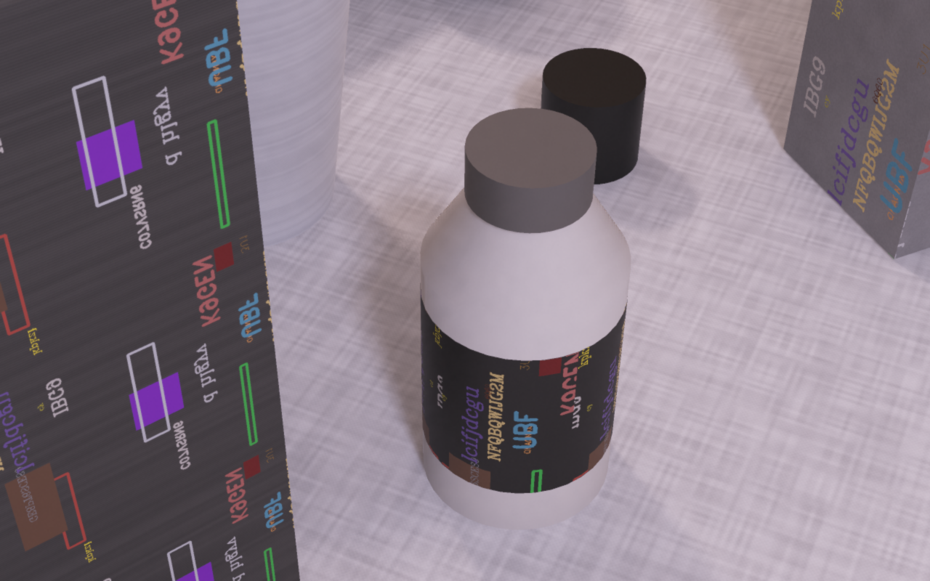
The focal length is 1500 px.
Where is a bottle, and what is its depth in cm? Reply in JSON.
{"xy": [522, 326], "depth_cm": 34.3}
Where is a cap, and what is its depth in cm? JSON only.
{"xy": [600, 103], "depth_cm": 47.9}
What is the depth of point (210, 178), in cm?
27.6
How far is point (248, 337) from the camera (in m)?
0.307
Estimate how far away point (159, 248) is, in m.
0.278
